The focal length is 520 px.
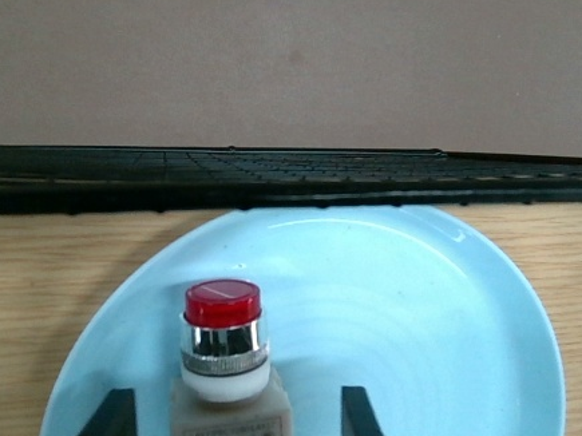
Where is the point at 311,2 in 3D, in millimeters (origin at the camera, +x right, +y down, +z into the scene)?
(13, -139, 332)

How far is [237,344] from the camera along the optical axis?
6.25 inches

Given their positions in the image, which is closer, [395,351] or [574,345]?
[395,351]

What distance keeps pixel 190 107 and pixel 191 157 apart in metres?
0.08

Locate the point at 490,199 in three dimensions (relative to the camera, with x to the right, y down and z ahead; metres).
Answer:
(0.068, -0.006, 0.178)

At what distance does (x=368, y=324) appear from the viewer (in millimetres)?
195

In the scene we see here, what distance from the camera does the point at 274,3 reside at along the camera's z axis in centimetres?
32.7

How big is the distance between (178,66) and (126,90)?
35 millimetres

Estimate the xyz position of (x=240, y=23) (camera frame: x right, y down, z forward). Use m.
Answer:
(-0.032, -0.122, 0.323)

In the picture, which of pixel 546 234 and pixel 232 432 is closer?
pixel 232 432

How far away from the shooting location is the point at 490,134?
1.244ft

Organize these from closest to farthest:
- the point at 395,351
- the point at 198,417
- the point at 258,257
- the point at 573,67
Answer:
1. the point at 198,417
2. the point at 258,257
3. the point at 395,351
4. the point at 573,67

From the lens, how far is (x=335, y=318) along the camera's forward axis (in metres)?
0.19

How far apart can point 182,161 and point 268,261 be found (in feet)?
0.27

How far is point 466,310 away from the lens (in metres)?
0.20

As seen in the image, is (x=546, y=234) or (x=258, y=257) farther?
(x=546, y=234)

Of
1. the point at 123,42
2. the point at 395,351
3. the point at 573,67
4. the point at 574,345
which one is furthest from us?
the point at 573,67

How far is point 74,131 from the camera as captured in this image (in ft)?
1.02

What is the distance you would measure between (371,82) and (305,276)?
0.678 feet

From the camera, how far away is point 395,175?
184mm

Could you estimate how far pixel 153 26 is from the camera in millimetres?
311

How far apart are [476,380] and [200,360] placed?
0.12 meters

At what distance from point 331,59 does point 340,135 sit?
0.05m
